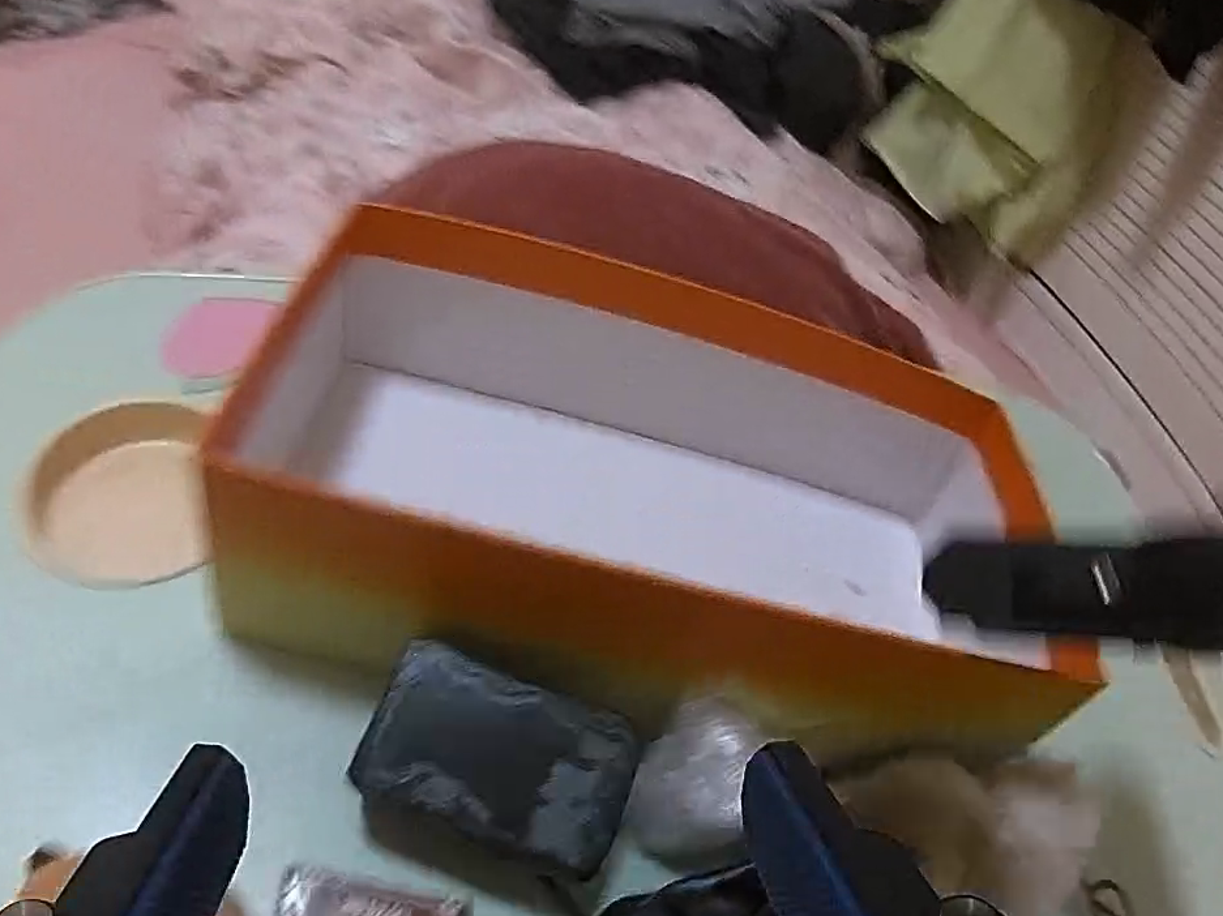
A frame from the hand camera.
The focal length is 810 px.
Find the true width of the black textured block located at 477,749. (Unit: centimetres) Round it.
4 centimetres or so.
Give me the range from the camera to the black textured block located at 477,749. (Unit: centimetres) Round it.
About 17 centimetres from the camera.
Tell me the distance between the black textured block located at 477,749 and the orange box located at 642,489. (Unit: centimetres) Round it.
Looks like 13 centimetres.
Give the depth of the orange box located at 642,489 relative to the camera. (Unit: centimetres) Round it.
I'd say 27 centimetres.
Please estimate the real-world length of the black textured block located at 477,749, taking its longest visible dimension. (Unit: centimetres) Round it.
Roughly 6 centimetres.
